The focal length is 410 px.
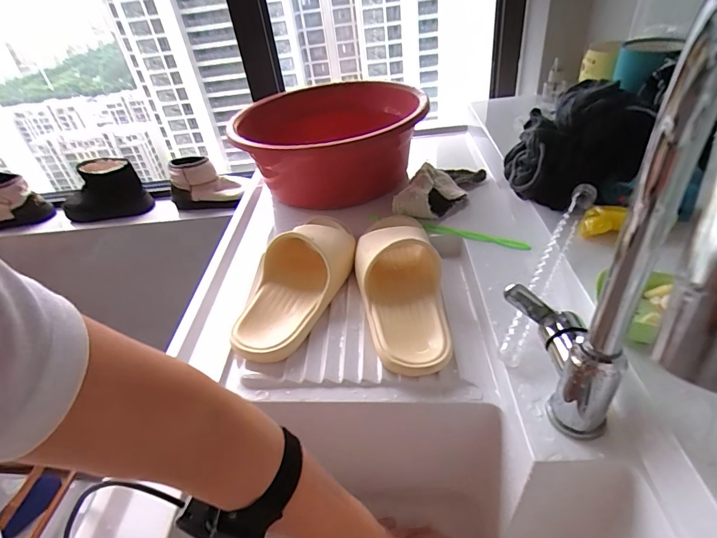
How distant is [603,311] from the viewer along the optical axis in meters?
0.290

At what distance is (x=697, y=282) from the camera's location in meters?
0.086

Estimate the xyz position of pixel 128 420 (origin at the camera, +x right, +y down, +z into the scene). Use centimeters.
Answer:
(-12.6, 8.3, 22.6)

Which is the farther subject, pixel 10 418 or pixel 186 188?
pixel 186 188

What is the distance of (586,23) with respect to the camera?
82.2cm

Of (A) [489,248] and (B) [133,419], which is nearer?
(B) [133,419]

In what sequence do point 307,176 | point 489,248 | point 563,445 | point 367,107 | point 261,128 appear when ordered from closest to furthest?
point 563,445 → point 489,248 → point 307,176 → point 367,107 → point 261,128

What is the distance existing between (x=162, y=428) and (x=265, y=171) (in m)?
0.555

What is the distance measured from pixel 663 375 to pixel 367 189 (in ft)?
1.619

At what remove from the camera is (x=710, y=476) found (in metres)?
0.282

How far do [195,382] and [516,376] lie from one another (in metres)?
0.304

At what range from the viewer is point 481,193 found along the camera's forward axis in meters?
0.702

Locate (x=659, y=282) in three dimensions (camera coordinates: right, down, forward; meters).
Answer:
(0.286, 0.013, 0.392)

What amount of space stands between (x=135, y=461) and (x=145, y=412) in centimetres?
3.5

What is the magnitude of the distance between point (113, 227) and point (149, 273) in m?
0.164

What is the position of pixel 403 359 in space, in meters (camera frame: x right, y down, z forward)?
(0.048, 0.096, 0.440)

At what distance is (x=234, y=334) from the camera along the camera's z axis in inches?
18.67

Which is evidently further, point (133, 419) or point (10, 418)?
point (133, 419)

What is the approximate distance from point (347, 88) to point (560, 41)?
0.469 metres

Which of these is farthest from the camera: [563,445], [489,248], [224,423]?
[489,248]

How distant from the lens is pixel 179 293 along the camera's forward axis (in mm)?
1286

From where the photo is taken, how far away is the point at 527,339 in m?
0.429

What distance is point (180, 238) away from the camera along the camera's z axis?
1179 mm
